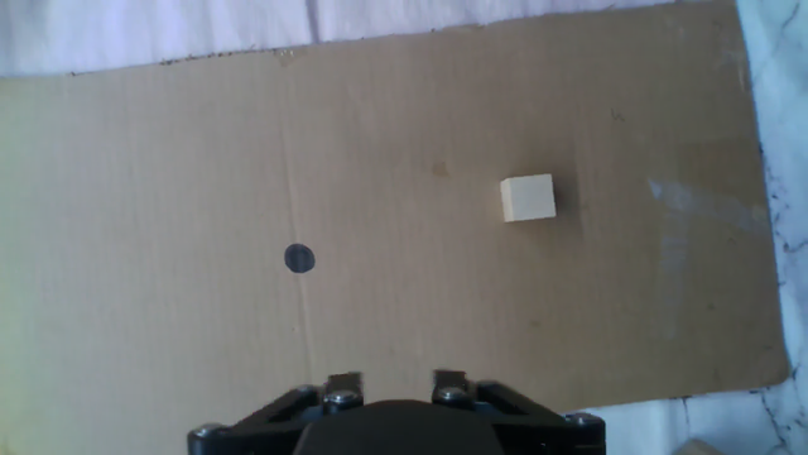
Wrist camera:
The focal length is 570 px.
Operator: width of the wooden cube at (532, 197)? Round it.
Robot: 3 cm.
